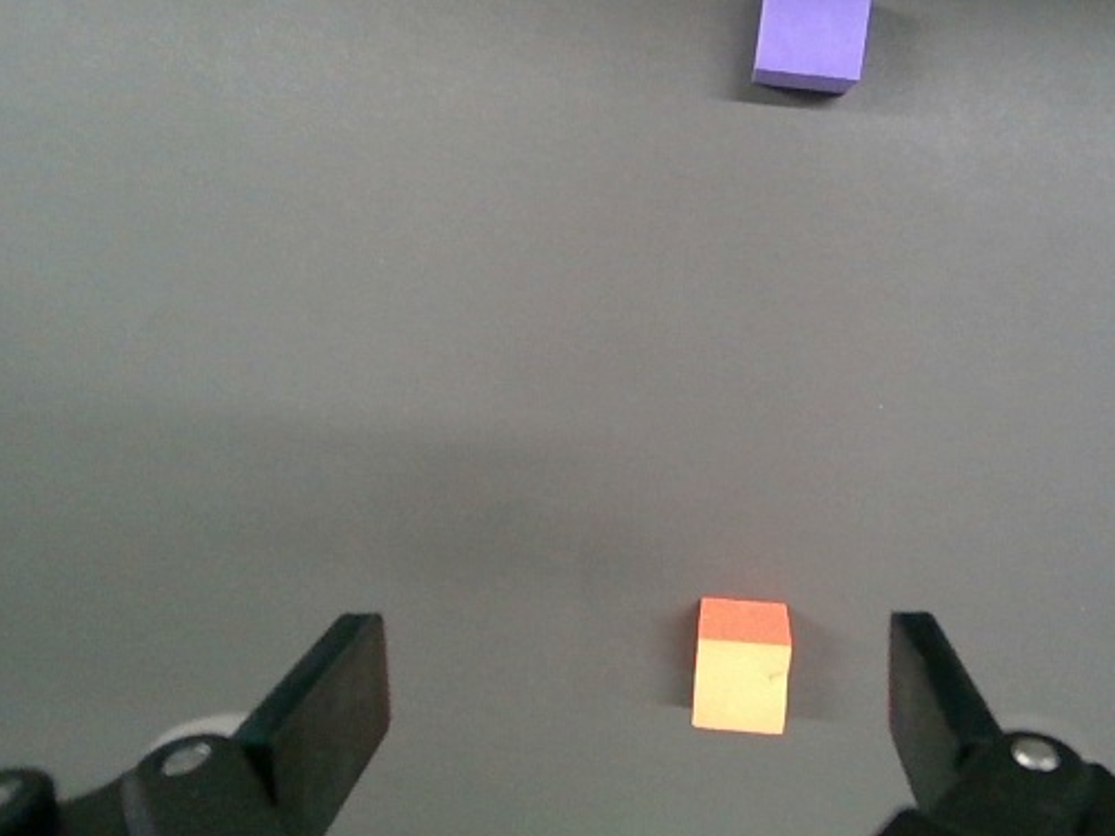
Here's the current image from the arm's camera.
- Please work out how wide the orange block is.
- The orange block measures 6.0 centimeters across.
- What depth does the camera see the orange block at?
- The orange block has a depth from the camera of 56.3 centimeters.
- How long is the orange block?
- Judging from the image, the orange block is about 8.4 centimeters long.
